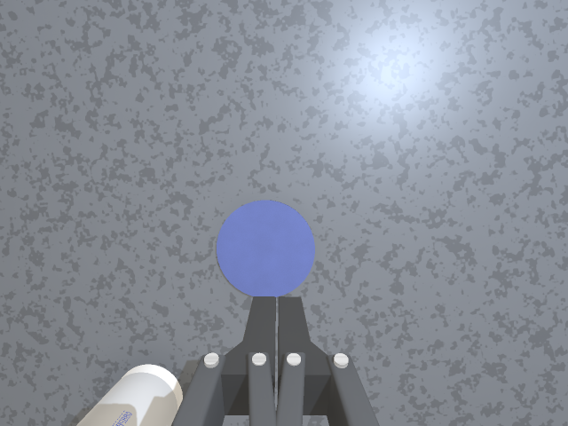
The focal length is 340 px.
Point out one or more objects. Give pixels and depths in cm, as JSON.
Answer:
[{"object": "coaster", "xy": [265, 248], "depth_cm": 31.9}]

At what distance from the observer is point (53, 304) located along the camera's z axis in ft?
1.105

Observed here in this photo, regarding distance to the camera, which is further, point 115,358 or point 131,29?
point 115,358

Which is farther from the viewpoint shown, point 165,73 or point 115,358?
point 115,358

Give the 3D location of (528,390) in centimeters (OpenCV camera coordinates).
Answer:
(23.4, 17.0, 32.1)

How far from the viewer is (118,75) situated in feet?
1.045

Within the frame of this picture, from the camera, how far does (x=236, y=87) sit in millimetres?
314

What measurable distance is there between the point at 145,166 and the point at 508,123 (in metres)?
0.339

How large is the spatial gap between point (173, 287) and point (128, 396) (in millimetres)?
96

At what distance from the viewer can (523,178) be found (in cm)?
30.8

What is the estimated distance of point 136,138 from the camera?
1.056 ft

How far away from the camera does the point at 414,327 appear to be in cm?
32.2

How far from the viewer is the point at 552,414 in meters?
0.321

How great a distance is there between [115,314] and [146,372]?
0.064 metres

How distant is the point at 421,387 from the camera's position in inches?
12.81

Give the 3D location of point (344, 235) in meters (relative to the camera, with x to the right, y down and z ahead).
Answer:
(0.058, 0.022, 0.319)

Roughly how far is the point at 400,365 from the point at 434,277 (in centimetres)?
9.2
